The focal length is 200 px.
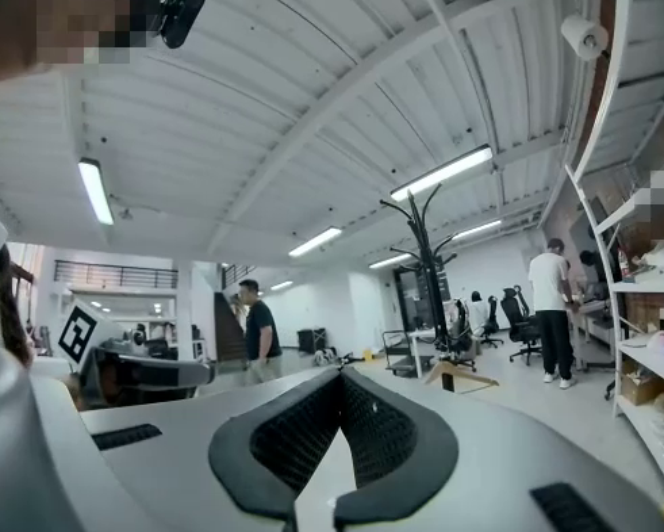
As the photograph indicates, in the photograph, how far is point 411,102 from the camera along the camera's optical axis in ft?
4.848

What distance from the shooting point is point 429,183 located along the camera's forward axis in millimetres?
2097

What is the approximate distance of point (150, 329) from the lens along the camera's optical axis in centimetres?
304.5

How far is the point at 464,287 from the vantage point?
5.118 metres

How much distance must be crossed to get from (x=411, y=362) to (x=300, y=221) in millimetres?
3156

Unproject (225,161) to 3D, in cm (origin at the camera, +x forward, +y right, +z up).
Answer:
(195.2, -116.7, 113.6)

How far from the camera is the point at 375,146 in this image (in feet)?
6.658

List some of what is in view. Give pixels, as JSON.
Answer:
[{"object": "rack", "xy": [426, 276]}]

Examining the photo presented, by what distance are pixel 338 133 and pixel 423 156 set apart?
1.117 m

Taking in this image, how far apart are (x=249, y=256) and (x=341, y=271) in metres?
2.296

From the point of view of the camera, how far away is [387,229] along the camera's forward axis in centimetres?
428.5

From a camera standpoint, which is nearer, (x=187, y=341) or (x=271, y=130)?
(x=271, y=130)

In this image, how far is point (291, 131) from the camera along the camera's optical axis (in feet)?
5.479

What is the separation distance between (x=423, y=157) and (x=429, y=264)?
6.740ft

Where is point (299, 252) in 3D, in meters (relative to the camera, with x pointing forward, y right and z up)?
(3.647, -0.586, 0.245)

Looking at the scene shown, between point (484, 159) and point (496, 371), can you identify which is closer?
point (484, 159)

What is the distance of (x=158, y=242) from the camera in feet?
10.843

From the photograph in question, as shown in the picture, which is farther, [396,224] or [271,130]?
[396,224]
